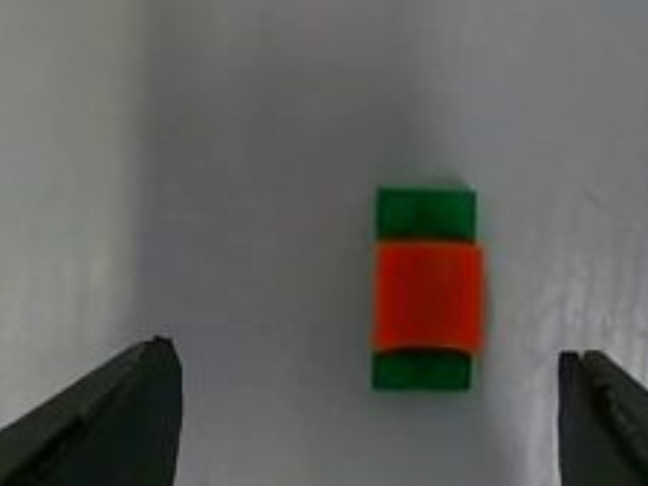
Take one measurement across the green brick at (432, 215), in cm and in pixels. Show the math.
Actual span ≈ 1.6 cm
Edge pixels: (377, 215), (475, 215)
Span in the image = 475 − 377 = 98 px
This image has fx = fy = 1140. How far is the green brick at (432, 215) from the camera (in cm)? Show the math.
Depth = focal length × actual span ÷ span in the image = 1140 × 1.6 ÷ 98 = 18.6 cm
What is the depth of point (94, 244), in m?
0.181
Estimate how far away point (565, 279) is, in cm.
18.6
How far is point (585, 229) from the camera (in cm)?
18.5
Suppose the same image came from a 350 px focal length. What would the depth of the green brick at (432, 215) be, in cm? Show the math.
Depth = focal length × actual span ÷ span in the image = 350 × 1.6 ÷ 98 = 5.7 cm
